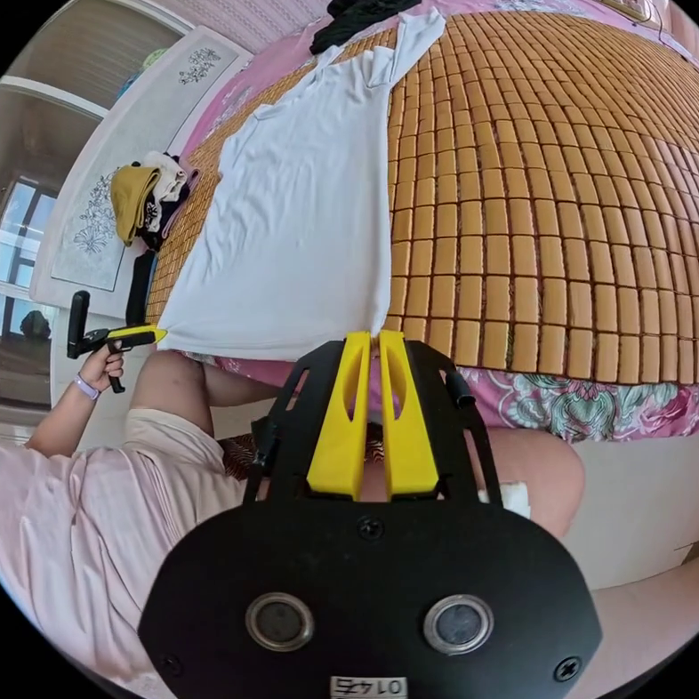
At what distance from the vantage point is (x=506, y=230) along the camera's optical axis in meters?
0.19

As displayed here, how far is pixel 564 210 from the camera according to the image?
15.6cm

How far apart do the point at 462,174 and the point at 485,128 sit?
0.277ft

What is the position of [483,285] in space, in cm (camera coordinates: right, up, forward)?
(12.1, 5.7, 20.1)

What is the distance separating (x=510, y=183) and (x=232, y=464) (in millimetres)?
615

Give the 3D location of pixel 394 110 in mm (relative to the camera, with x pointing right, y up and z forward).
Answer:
(60, 359, 264)

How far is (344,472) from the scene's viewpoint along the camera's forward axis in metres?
0.06

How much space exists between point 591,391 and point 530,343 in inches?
2.92

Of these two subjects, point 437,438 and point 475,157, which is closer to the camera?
point 437,438

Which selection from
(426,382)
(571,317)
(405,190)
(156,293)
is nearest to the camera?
(426,382)

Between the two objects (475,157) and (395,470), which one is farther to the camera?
(475,157)

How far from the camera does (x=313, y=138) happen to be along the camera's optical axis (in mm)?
319

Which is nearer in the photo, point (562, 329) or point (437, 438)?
point (437, 438)

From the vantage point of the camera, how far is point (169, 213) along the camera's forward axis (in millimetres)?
649

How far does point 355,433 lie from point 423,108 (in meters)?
0.42

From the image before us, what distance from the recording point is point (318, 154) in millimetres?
305

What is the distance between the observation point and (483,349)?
0.646 ft

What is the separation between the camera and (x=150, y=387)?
502 mm

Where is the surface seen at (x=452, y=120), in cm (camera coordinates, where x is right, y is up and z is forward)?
(12.8, 29.5, 21.8)

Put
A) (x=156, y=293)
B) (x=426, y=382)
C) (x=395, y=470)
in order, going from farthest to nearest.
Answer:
(x=156, y=293), (x=426, y=382), (x=395, y=470)

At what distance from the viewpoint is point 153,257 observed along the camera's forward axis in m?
0.74

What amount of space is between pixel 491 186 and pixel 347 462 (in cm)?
27.8

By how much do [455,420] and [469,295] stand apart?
168 mm
